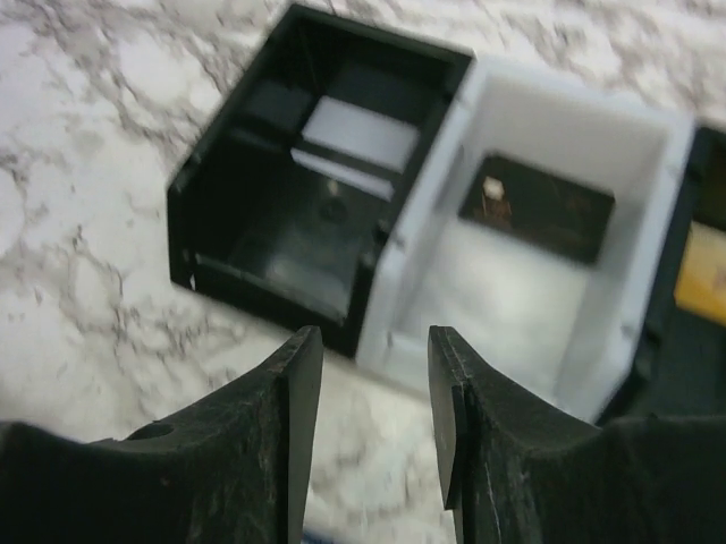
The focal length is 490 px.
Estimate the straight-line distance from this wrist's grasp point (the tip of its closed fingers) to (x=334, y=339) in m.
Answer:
0.123

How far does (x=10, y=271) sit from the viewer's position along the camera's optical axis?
0.348 m

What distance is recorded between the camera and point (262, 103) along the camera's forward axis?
301mm

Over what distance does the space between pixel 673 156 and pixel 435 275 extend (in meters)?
0.146

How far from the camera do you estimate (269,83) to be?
299 millimetres

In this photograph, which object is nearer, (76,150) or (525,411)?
(525,411)

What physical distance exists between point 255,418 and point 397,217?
172 millimetres

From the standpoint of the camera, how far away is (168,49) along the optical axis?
1.320 ft

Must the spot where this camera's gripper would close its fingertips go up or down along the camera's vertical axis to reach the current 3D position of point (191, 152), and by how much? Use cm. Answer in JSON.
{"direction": "up", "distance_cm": 8.3}

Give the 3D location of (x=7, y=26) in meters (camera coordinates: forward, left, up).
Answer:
(0.430, 0.295, 0.205)

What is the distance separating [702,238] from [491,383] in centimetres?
27.6

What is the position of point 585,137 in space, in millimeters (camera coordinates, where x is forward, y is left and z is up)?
(279, -131, 79)

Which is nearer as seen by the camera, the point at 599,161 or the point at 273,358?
the point at 273,358

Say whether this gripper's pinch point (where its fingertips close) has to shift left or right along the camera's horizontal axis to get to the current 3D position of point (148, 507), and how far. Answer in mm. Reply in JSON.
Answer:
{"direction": "left", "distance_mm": 27}

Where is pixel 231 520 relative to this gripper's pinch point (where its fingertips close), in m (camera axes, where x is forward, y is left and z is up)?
(-0.080, 0.022, -0.015)

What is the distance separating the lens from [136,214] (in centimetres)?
35.2

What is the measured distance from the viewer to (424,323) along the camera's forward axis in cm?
30.0

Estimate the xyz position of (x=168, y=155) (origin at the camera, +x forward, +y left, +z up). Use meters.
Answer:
(0.367, 0.140, 0.084)

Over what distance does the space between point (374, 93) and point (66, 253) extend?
0.237m

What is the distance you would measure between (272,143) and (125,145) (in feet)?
0.412

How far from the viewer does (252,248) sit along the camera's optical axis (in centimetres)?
33.0

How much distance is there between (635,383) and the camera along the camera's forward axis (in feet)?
0.675

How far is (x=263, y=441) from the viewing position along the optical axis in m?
0.084

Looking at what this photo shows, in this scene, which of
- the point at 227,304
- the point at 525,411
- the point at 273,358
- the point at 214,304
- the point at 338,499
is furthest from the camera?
the point at 214,304

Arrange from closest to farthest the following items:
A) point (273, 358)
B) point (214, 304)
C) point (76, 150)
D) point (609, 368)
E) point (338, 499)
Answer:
point (273, 358) → point (609, 368) → point (338, 499) → point (214, 304) → point (76, 150)

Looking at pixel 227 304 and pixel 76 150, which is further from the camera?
pixel 76 150

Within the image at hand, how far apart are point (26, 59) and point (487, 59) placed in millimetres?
374
